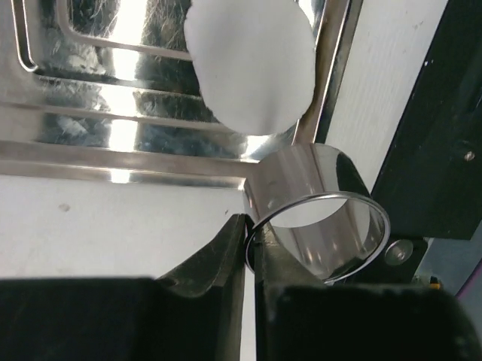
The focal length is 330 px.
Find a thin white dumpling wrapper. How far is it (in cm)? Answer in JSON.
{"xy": [247, 35], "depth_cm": 20.6}
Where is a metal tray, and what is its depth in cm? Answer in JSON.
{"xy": [74, 104], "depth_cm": 20.4}
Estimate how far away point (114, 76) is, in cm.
20.1
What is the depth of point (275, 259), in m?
0.092
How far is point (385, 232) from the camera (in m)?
0.135
